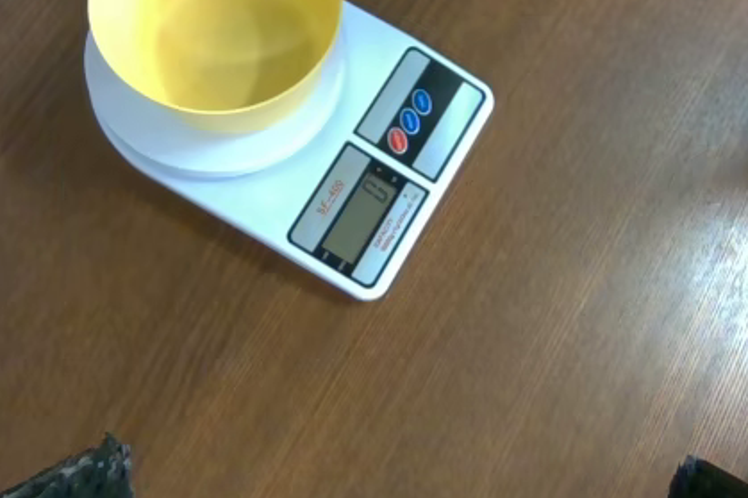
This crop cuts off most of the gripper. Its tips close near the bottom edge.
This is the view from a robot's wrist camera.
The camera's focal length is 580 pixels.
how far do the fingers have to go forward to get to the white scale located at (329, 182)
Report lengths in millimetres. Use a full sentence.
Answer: Only counting the approach direction, the white scale located at (329, 182) is forward of the fingertip plane by 246 mm.
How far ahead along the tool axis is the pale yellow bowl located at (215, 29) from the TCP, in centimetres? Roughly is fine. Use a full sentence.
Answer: The gripper's remaining advance to be level with the pale yellow bowl located at (215, 29) is 28 cm.
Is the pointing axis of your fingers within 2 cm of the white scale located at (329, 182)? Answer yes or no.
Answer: No
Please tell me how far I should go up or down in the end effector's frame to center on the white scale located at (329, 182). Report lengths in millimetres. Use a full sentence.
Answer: For the arm to point straight at the white scale located at (329, 182), its up/down shift in the gripper's own frame is 22 mm down.
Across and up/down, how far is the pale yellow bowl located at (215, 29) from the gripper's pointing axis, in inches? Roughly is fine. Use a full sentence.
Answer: The sideways and vertical offset from the gripper's axis to the pale yellow bowl located at (215, 29) is 4 in left and 2 in up.
